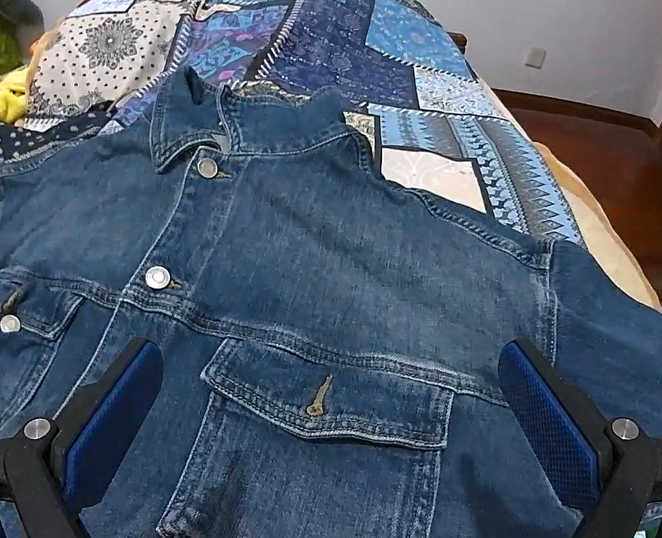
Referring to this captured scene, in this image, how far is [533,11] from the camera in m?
1.206

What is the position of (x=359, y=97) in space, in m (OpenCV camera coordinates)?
(0.036, -0.216, 0.473)

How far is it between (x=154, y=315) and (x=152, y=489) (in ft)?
0.354

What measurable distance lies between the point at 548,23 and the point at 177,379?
178.1 cm

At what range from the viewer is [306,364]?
0.217m

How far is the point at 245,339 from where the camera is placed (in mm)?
225

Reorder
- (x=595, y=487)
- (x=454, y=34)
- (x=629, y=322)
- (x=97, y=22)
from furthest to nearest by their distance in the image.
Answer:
(x=454, y=34) > (x=97, y=22) > (x=629, y=322) > (x=595, y=487)

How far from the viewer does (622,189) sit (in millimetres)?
1232

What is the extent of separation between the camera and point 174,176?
29.4cm

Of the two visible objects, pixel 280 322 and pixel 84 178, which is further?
pixel 84 178

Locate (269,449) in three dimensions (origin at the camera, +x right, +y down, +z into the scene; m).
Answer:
(-0.030, 0.090, 0.183)

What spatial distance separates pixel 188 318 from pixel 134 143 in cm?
17.8

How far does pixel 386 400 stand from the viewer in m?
0.203

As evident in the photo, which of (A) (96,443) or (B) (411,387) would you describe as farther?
(B) (411,387)

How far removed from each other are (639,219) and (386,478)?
1.472 meters

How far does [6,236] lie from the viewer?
27.6 cm

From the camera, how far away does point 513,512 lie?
154 mm

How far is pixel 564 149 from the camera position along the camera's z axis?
4.492 ft

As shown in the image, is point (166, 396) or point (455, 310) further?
point (455, 310)

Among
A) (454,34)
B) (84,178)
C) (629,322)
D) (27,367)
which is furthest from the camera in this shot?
(454,34)

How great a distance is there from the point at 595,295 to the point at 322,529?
227mm

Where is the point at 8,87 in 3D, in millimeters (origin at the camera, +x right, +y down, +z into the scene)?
(-526, -277, 437)

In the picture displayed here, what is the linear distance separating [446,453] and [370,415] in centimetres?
4.5
